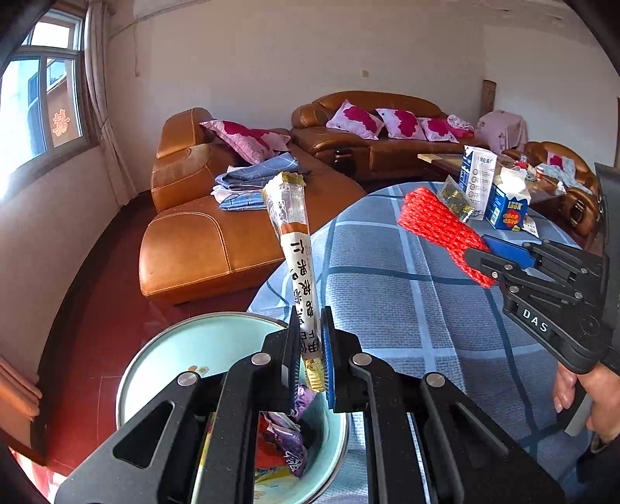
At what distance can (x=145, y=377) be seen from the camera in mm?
183

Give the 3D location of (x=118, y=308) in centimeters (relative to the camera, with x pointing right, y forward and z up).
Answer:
(-107.6, 99.3, -30.1)

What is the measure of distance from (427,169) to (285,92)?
1.72 m

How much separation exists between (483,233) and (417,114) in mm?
2617

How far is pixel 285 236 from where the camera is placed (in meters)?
0.10

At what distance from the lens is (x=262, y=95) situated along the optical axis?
2.04 metres

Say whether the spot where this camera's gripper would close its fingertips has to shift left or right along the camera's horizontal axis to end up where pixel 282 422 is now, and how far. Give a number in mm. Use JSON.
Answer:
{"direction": "left", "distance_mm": 31}

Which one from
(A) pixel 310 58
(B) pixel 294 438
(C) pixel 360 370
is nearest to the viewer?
(C) pixel 360 370

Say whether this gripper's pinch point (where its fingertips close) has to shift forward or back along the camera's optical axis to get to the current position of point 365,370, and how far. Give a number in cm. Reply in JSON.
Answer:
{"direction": "back", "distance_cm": 6.1}

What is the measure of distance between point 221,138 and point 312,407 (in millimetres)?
1412

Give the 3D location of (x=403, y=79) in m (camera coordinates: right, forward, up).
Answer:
(1.188, 2.276, 2.227)

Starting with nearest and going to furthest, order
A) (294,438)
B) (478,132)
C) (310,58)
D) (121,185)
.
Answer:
(294,438)
(121,185)
(310,58)
(478,132)

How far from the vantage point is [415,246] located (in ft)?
0.99

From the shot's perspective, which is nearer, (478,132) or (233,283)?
(233,283)

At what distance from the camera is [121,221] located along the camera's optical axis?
175.8 cm

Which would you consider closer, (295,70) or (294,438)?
(294,438)

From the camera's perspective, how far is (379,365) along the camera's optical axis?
0.236 feet

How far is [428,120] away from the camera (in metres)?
2.14

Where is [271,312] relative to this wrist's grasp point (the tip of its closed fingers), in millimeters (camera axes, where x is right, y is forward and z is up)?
(-78, 329, -80)

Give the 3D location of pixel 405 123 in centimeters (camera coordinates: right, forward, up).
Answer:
(95.2, 201.9, 132.5)

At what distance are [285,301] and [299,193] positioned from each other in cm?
36.5

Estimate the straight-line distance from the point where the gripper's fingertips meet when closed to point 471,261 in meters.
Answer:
0.14

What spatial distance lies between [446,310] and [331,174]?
3.308ft

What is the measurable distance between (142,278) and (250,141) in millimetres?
988

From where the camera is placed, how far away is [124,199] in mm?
1818

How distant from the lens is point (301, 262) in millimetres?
104

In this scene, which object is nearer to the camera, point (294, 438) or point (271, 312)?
point (294, 438)
